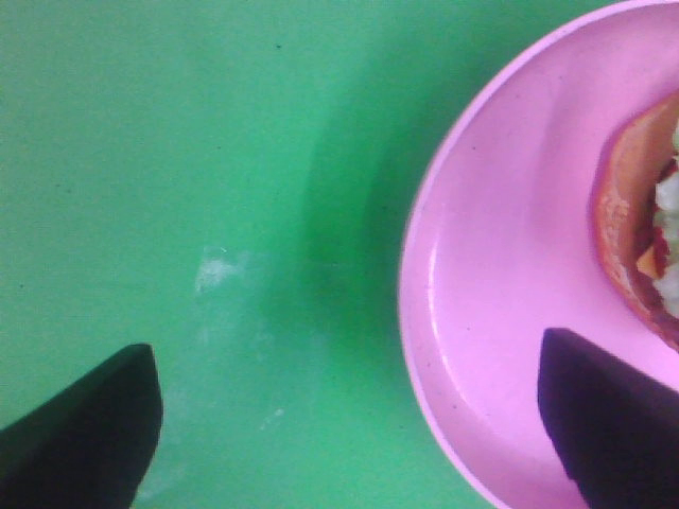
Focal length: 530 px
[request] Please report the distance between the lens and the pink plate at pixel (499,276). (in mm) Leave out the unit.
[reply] 217
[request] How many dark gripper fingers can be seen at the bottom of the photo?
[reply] Two fingers
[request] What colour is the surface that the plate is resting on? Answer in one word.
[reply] Green
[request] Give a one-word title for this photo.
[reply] Plate
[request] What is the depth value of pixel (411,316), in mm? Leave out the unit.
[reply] 210
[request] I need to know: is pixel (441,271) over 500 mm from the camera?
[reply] No.
